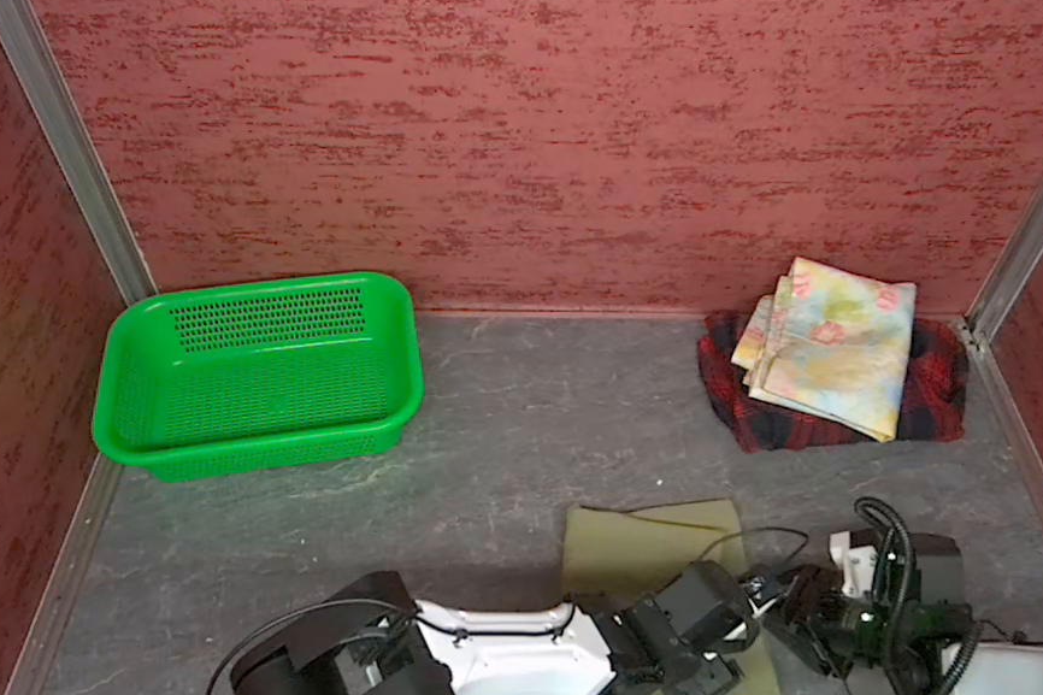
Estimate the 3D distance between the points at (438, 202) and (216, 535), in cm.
49.2
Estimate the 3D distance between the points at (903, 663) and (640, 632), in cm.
22.3
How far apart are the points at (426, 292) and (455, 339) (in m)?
0.090
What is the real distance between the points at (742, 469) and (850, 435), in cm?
13.7
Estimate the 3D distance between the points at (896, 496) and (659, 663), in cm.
50.3
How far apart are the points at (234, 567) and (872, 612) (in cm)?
68.0
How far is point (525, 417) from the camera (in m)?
1.132
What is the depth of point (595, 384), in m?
1.162
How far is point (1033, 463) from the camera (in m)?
1.158
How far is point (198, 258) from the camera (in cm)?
119.5
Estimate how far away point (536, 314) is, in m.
1.269
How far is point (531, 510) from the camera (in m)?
1.038
